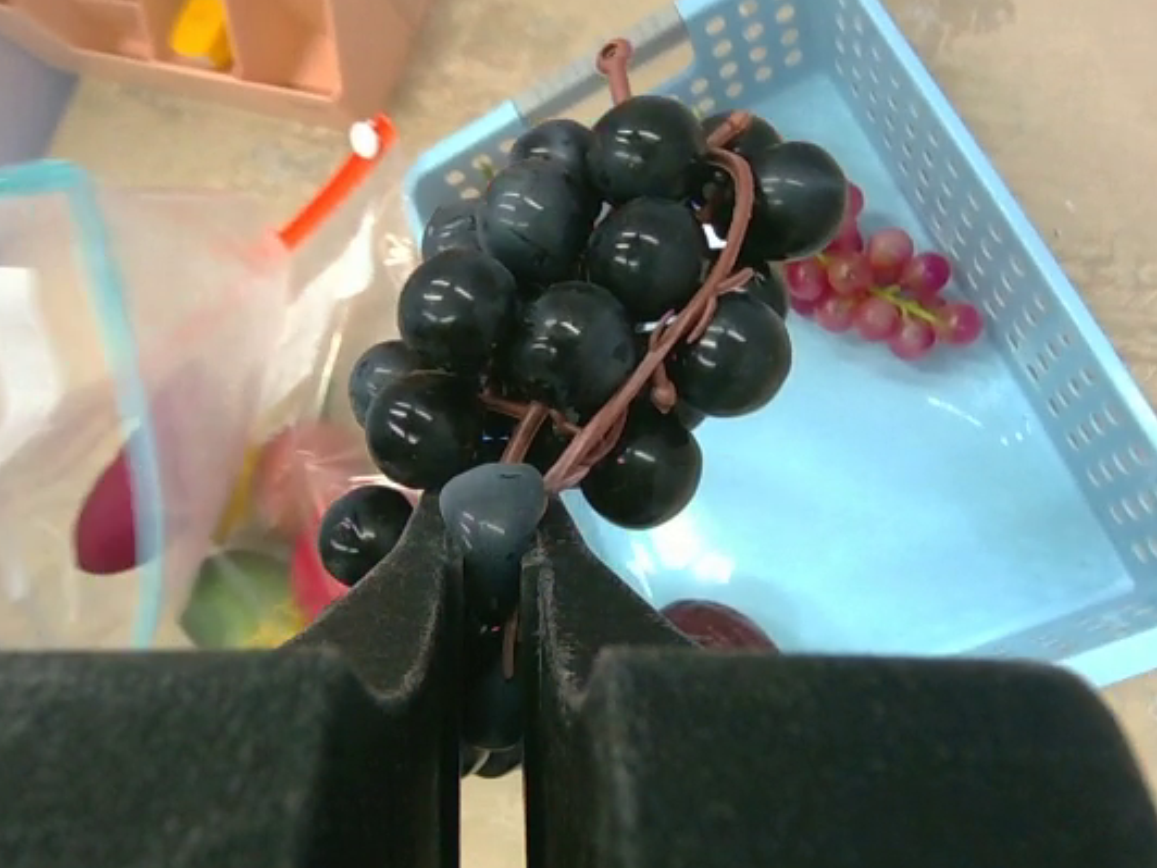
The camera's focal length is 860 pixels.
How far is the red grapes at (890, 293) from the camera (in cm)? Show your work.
Real size ≈ 4.5 cm
Edges: (859, 335), (924, 250)
Apparent size = √((924 - 859)² + (335 - 250)²) = 107 px
Depth = focal length · real size / apparent size = 860 · 4.5 / 107 = 36.2 cm
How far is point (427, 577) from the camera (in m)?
0.098
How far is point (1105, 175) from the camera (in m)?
0.357
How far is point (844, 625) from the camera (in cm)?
35.7
